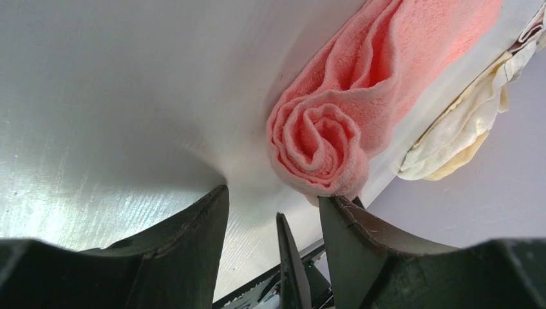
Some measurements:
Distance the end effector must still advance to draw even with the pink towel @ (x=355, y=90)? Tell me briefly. About 21 millimetres along the axis.
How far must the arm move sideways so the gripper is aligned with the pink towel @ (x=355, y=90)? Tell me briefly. Just about 39 millimetres to the right.
